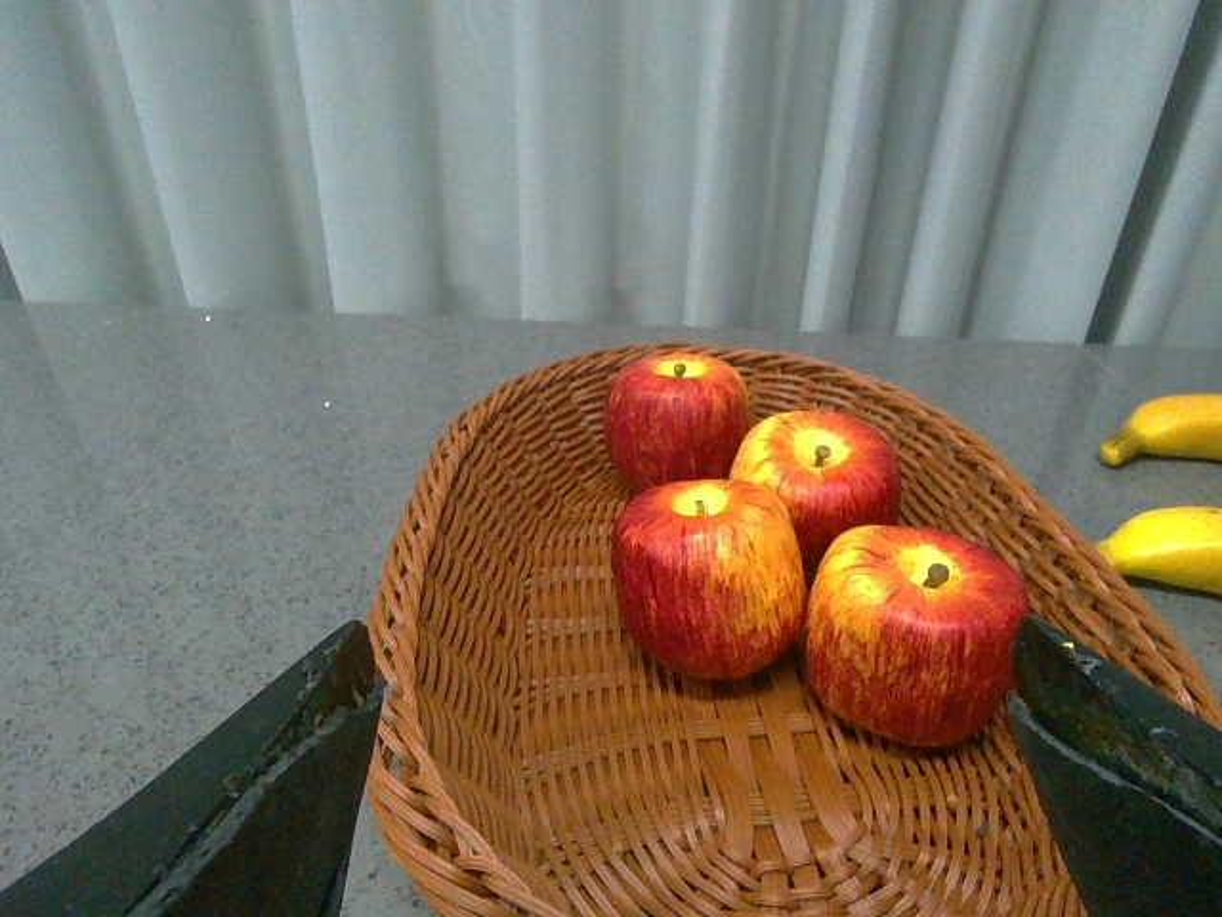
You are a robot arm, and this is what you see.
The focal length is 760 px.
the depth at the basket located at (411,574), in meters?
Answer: That's 0.243 meters.
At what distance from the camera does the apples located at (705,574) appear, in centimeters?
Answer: That's 24.8 centimeters.
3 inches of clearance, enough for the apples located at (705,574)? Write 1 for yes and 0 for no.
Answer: 1
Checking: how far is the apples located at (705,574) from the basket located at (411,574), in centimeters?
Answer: Approximately 9.5 centimeters.
